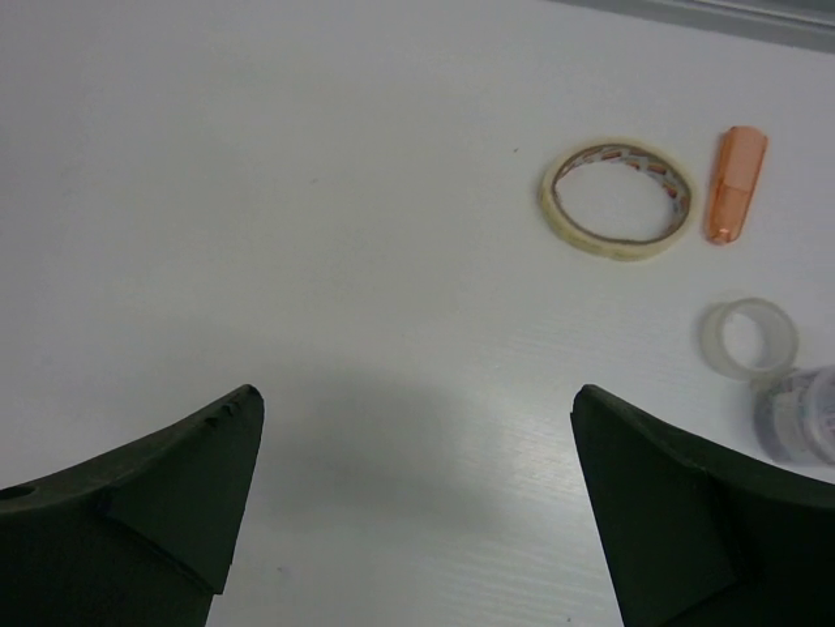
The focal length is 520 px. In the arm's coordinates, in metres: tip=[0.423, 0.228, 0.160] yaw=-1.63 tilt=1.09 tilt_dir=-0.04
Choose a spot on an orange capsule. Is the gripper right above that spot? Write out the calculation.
Orange capsule: at (735, 176)
Where the gripper would land: (429, 425)
Gap right in the picture ≈ 0.209 m
Gap up in the picture ≈ 0.161 m
Picture right, in the arm's axes = (cos(yaw), sin(yaw)) = (cos(-1.63), sin(-1.63)) = (-0.059, -0.998)
Picture up, in the arm's axes = (-sin(yaw), cos(yaw)) = (0.998, -0.059)
Move = gap right · picture right + gap up · picture up = 0.209 · (-0.059, -0.998) + 0.161 · (0.998, -0.059) = (0.148, -0.218) m
Goal = tip + move = (0.423, 0.228) + (0.148, -0.218) = (0.571, 0.010) m
Distance to move = √(0.148² + (-0.218)²) = 0.263 m
Lined up (within 0.02 m)? 0.263 ≥ 0.02, so no
